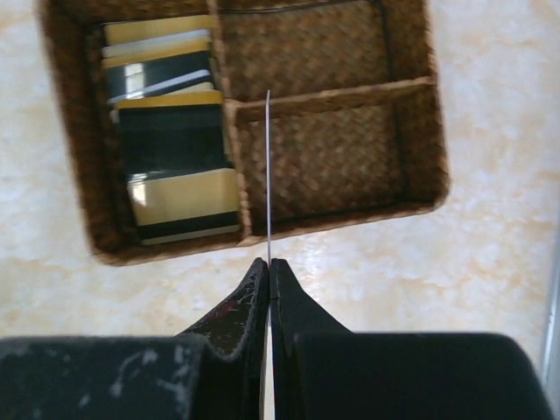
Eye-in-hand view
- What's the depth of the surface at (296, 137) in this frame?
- That's 33.8 centimetres.
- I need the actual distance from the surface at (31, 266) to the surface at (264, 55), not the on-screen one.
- approx 27.2 centimetres
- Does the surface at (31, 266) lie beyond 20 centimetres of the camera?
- Yes.
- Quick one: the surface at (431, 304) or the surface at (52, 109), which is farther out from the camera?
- The farther one is the surface at (431, 304).
